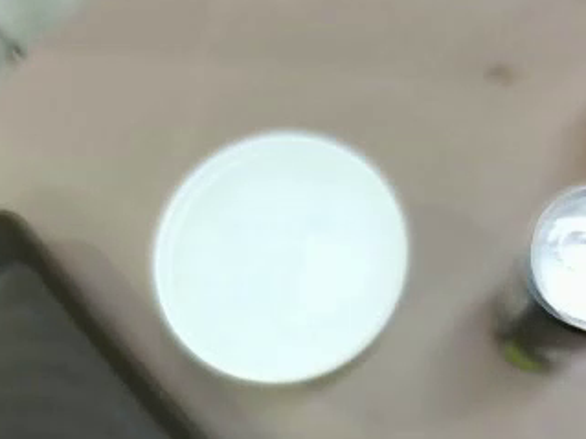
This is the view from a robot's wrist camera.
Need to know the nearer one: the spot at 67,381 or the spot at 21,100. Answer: The spot at 67,381.
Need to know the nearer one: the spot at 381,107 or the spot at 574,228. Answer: The spot at 574,228.
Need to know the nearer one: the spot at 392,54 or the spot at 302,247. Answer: The spot at 302,247.
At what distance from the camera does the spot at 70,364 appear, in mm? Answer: 333 mm.
